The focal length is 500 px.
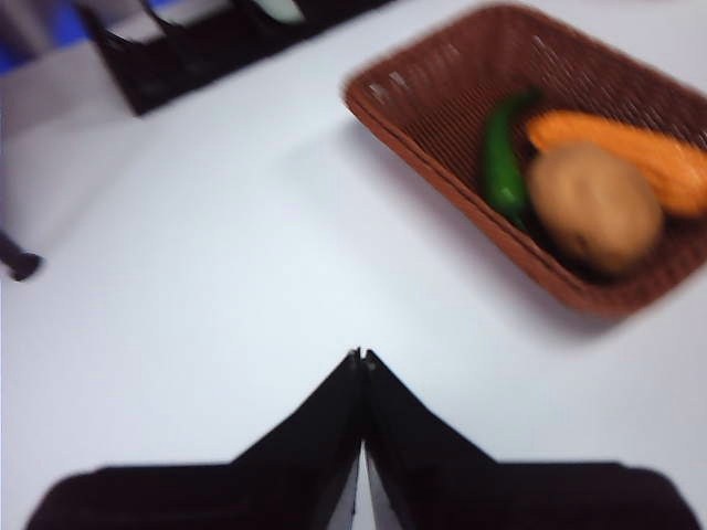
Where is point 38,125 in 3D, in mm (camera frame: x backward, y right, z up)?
(-571, -367, 159)

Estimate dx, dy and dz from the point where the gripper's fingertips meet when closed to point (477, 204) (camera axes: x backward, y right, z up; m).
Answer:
(-0.203, 0.078, 0.068)

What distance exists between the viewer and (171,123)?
53.9cm

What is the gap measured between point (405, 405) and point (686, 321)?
0.31m

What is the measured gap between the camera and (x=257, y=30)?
1.892ft

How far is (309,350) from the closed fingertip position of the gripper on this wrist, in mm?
231

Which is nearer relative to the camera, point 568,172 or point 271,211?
point 568,172

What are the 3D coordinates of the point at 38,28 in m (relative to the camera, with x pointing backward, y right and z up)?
(-0.629, -0.407, 0.299)

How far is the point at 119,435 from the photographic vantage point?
1.120ft

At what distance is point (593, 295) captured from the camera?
0.926 ft

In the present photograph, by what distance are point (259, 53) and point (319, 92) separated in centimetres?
10.0

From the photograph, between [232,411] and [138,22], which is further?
[138,22]

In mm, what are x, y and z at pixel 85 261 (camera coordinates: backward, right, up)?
(-439, -240, 4)

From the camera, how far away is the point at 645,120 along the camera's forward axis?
16.24 inches

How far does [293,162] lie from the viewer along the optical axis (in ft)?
1.57

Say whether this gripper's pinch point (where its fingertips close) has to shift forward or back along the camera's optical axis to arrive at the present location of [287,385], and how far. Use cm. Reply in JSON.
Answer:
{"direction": "forward", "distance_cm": 21.3}

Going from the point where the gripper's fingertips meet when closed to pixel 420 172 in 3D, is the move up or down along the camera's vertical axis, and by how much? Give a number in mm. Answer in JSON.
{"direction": "up", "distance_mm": 95}

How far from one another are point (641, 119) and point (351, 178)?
0.24 metres

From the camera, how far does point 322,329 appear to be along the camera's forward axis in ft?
1.21

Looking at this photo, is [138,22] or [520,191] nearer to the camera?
[520,191]

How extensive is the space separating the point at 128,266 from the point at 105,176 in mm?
130

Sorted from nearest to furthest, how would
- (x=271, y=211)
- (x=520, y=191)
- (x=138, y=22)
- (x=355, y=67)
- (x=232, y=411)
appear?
(x=232, y=411), (x=520, y=191), (x=271, y=211), (x=355, y=67), (x=138, y=22)

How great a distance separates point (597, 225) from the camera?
310 mm

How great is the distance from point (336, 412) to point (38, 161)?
1.865 feet

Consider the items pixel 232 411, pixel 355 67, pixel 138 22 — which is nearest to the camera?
pixel 232 411

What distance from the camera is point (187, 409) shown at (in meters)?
0.35

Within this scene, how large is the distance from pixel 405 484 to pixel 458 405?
0.26m
